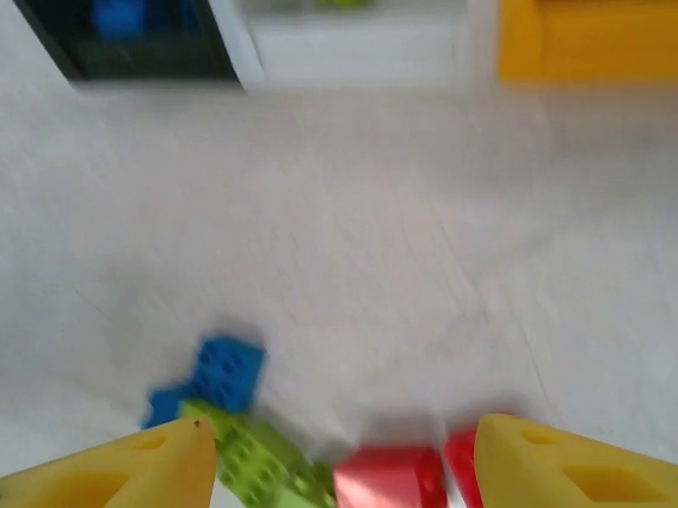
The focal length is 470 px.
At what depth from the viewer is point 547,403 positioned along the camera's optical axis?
0.202 meters

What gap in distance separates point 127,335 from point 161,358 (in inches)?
1.20

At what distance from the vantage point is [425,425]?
22.1 centimetres

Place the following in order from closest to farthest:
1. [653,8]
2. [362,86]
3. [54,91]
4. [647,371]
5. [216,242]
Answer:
1. [653,8]
2. [647,371]
3. [362,86]
4. [216,242]
5. [54,91]

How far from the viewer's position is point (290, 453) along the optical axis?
9.33 inches

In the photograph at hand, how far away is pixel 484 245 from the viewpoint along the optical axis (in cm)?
21.5

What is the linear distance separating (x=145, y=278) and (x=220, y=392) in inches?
3.73

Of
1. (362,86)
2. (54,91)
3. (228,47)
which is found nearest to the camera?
(228,47)

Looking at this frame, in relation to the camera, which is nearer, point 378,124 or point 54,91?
point 378,124

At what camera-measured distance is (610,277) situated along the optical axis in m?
0.196

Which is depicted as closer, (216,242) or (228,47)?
(228,47)

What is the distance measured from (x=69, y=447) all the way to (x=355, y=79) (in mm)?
294

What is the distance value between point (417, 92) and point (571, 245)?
0.101 metres

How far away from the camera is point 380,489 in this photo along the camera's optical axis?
7.68 inches

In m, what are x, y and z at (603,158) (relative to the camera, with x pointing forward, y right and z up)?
(0.199, 0.112, 0.041)

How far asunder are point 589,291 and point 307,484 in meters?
0.152

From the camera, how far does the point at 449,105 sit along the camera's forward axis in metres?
0.224

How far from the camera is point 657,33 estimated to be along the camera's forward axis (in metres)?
0.159

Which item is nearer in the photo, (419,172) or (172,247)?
(419,172)

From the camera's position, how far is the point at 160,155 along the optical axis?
11.33 inches

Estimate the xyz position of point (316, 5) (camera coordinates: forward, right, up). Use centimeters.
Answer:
(24.6, -1.2, 13.0)

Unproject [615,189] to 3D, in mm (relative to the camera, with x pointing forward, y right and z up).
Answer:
(197, 116, 27)

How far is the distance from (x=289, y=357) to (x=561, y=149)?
165mm
